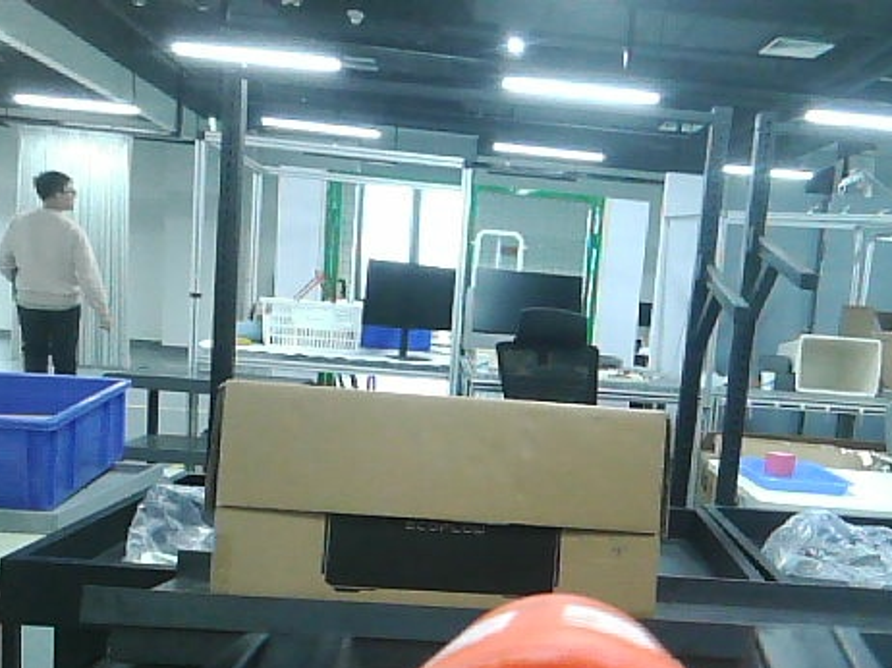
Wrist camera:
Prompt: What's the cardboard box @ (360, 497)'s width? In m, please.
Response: 0.211 m

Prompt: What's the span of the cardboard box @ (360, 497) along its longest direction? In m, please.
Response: I'd put the cardboard box @ (360, 497) at 0.447 m.

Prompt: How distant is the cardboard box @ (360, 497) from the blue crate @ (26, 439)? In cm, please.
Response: It comes to 77.7 cm.

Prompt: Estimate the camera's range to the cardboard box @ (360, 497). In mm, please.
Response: It's 965 mm away.

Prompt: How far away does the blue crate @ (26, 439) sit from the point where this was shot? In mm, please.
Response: Close to 1466 mm.

